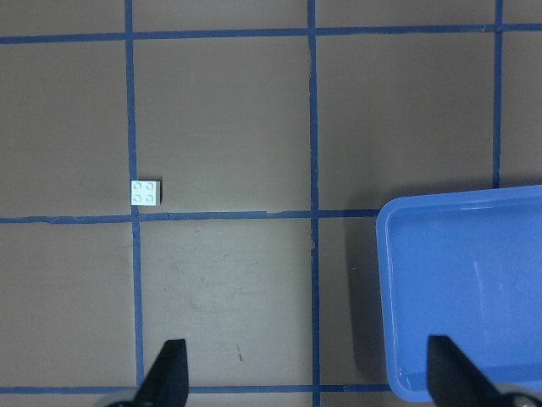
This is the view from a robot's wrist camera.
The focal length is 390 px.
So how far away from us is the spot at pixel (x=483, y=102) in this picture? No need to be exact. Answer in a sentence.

The spot at pixel (x=483, y=102) appears at a camera distance of 518 millimeters.

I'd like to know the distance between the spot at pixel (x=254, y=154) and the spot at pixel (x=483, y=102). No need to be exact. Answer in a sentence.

A straight line from the spot at pixel (x=254, y=154) to the spot at pixel (x=483, y=102) would be 311 millimeters long.

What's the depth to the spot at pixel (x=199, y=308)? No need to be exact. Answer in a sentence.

The range from the camera to the spot at pixel (x=199, y=308) is 535 millimeters.

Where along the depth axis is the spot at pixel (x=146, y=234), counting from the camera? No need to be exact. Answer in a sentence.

The range from the camera to the spot at pixel (x=146, y=234) is 531 millimeters.

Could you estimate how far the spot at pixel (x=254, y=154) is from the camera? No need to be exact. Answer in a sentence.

The spot at pixel (x=254, y=154) sits 525 millimeters from the camera.

